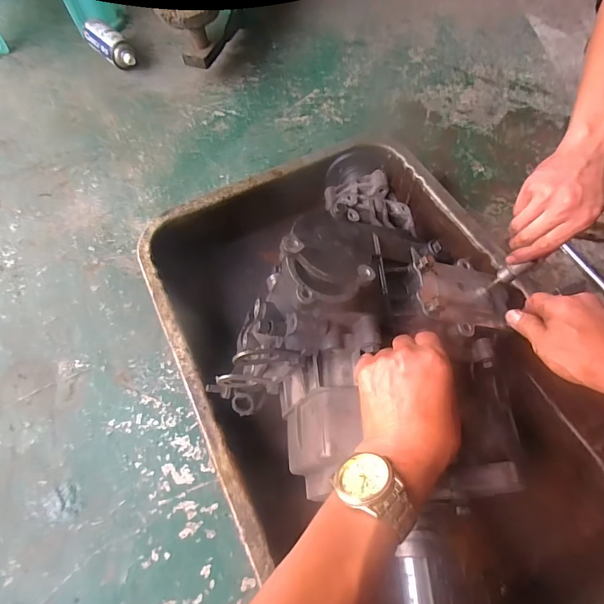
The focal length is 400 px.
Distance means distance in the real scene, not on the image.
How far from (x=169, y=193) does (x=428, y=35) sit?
0.694 metres

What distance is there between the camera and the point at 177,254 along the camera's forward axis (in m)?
0.566

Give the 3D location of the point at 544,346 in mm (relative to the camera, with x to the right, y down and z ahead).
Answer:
(225, 41, 372)

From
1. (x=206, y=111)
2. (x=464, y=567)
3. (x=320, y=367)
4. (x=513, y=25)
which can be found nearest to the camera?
(x=320, y=367)

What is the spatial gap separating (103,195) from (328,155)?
0.419 m

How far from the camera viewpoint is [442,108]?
815 millimetres

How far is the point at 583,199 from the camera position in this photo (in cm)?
36.7

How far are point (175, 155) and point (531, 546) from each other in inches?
32.17

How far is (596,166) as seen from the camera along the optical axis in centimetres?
37.4

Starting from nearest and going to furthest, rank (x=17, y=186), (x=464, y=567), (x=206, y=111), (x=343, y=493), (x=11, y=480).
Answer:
1. (x=343, y=493)
2. (x=464, y=567)
3. (x=11, y=480)
4. (x=17, y=186)
5. (x=206, y=111)

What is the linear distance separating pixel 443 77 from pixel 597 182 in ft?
2.014

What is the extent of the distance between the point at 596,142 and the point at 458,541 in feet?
1.490

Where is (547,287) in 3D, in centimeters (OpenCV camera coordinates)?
(38.2, -2.3, 62.5)

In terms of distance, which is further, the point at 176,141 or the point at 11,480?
the point at 176,141

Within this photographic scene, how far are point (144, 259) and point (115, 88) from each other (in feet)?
1.784

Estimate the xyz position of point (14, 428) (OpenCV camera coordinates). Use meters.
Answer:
(-0.390, 0.171, 0.543)

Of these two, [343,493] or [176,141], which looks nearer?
[343,493]

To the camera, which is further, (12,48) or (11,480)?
(12,48)

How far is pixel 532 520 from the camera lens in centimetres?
46.6

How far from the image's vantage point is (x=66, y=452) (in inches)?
20.76

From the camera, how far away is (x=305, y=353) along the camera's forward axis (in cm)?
36.9

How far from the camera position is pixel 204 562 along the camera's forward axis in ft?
1.527

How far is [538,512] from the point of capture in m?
0.470
